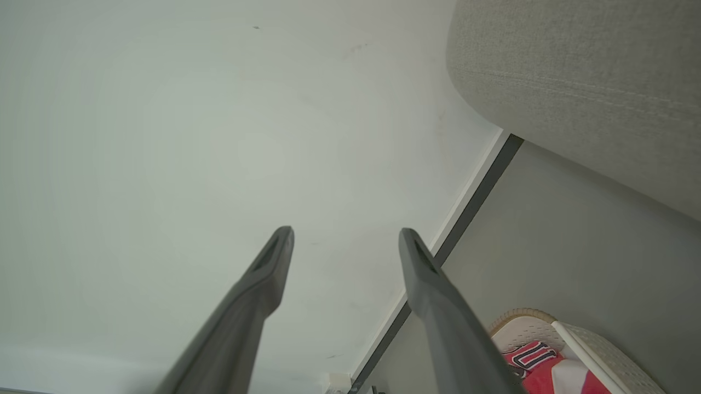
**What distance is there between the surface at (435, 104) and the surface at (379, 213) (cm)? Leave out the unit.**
27.0

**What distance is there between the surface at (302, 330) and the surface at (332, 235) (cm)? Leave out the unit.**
38.8

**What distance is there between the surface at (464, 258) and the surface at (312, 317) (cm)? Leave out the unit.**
48.4

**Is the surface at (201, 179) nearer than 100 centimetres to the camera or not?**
Yes

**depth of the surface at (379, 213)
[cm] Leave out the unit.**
66.1

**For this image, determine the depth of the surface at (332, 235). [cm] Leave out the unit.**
67.8

